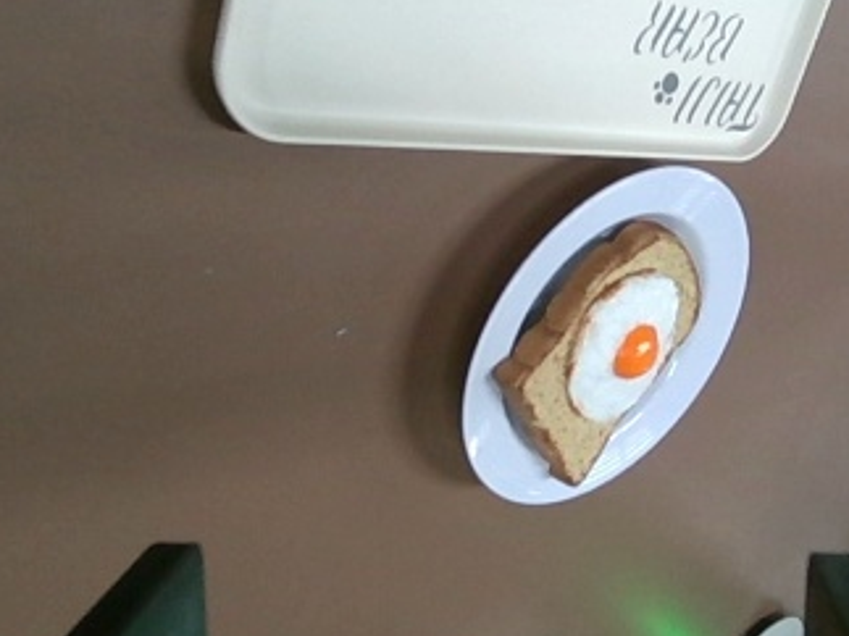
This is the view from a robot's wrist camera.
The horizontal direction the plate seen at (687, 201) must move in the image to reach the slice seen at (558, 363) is left.
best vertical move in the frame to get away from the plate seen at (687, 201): down
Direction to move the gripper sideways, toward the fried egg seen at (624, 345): right.
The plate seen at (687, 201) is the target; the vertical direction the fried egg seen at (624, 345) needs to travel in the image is up.
